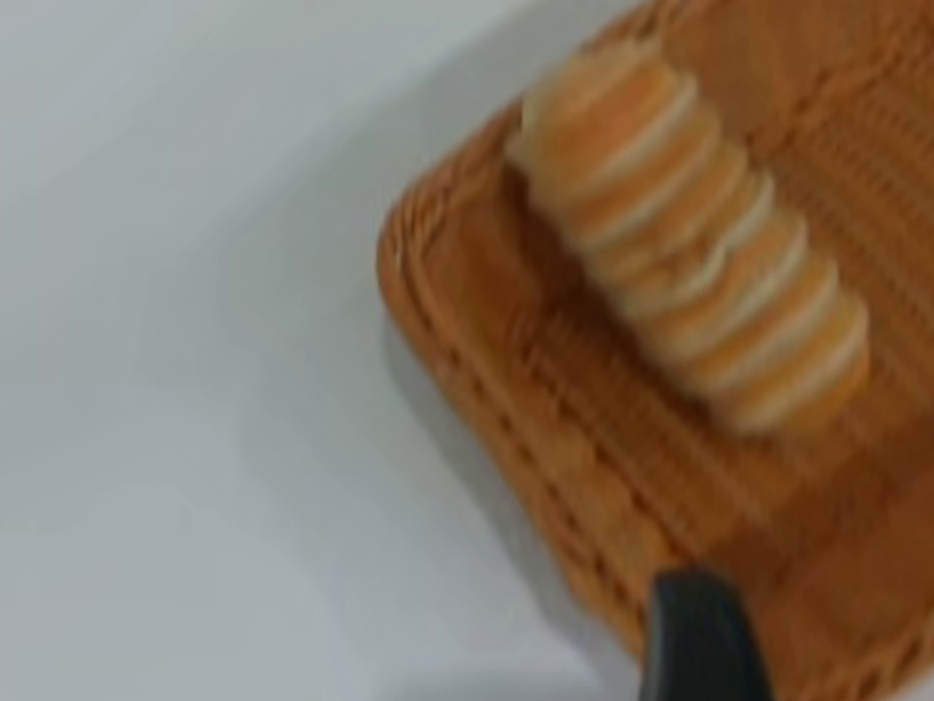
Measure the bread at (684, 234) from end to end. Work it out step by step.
Actual size ≈ 13.5 cm
Endpoints: (559, 71), (827, 419)
Size in pixels = √((827 − 559)² + (419 − 71)²) = 439 px
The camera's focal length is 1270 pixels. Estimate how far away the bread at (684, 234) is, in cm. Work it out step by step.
Depth = focal length × actual size ÷ size in pixels = 1270 × 13.5 ÷ 439 = 39.1 cm
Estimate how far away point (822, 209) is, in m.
0.438
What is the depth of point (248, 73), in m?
0.472
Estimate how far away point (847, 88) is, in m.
0.448
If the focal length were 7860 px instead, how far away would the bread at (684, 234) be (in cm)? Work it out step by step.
Depth = focal length × actual size ÷ size in pixels = 7860 × 13.5 ÷ 439 = 241.7 cm
